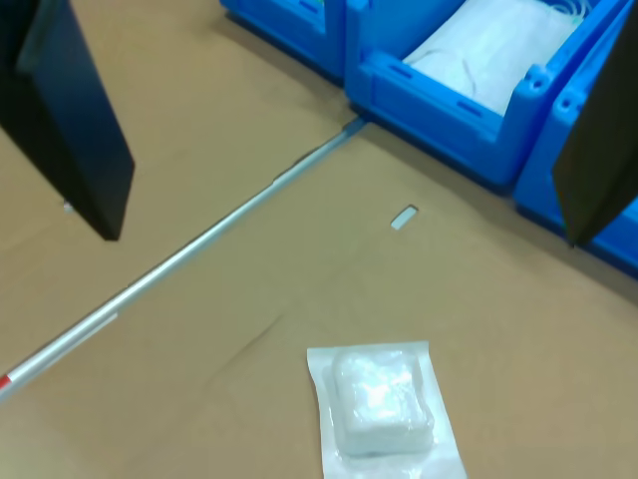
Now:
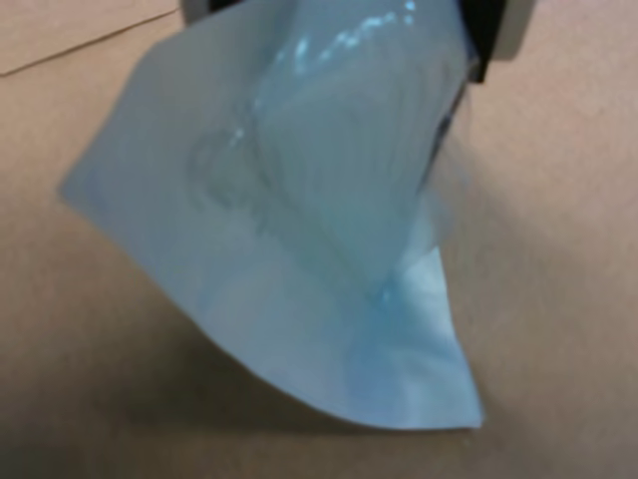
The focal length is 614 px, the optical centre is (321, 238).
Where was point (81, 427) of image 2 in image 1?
out of view
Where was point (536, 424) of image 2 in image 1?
out of view
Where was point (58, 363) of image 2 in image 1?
out of view
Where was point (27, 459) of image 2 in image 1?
out of view
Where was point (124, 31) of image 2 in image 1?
[269, 330]
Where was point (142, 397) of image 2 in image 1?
out of view
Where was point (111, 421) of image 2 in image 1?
out of view
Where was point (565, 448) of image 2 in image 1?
out of view
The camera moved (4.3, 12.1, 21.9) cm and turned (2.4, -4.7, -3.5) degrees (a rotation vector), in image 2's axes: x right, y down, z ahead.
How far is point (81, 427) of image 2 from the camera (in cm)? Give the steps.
Match in image 1: out of view, so can't triangulate
Depth ~ 8.9 cm
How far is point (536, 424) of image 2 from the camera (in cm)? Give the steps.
Match in image 1: out of view, so can't triangulate
Depth ~ 9.4 cm
